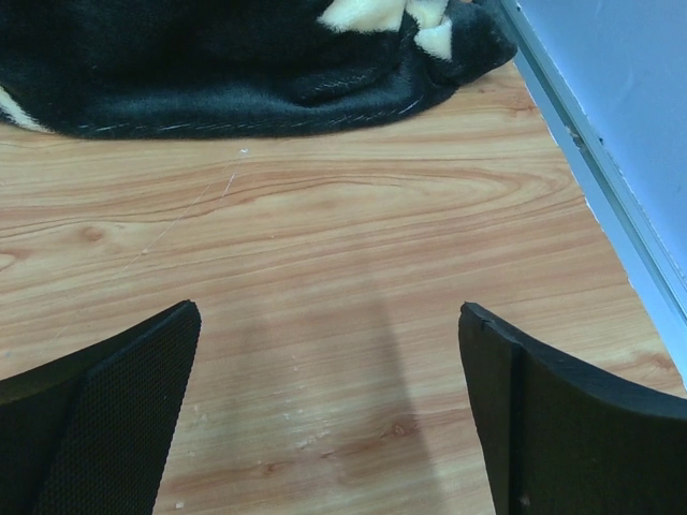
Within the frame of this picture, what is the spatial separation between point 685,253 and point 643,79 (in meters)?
0.12

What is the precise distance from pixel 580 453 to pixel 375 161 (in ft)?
0.65

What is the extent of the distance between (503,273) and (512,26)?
0.882ft

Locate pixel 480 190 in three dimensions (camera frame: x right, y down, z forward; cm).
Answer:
(7.6, -3.7, 25.6)

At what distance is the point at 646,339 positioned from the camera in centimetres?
23.1

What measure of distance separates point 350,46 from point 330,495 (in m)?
0.21

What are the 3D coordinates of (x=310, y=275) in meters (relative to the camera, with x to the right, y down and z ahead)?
(-0.015, 0.008, 0.216)

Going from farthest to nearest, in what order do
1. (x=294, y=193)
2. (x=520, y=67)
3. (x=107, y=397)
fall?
(x=520, y=67)
(x=294, y=193)
(x=107, y=397)

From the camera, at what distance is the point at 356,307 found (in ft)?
0.70

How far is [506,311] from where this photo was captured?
0.23 meters

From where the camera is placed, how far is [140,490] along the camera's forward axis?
108 mm

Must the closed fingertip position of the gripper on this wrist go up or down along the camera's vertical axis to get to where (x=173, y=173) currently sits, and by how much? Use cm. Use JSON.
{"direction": "up", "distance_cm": 6.0}

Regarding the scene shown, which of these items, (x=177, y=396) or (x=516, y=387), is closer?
(x=516, y=387)

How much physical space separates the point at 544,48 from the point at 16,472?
0.42 meters

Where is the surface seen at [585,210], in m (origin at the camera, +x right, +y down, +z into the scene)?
(0.138, -0.027, 0.262)

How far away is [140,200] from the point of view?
21.9 centimetres

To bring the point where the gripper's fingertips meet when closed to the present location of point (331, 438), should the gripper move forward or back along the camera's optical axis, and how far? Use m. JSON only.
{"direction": "forward", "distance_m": 0.037}

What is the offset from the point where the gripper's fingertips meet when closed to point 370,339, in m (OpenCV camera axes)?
(0.017, 0.018, 0.058)

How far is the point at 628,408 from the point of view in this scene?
0.219 ft

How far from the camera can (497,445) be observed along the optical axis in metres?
0.11

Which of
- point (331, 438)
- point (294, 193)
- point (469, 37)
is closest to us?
point (331, 438)

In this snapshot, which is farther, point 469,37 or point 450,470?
point 469,37

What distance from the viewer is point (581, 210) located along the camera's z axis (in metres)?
0.26

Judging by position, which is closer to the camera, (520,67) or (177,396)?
(177,396)

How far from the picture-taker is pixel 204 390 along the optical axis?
0.611ft

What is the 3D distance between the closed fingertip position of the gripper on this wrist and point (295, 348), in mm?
57

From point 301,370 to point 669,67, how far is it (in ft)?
0.98
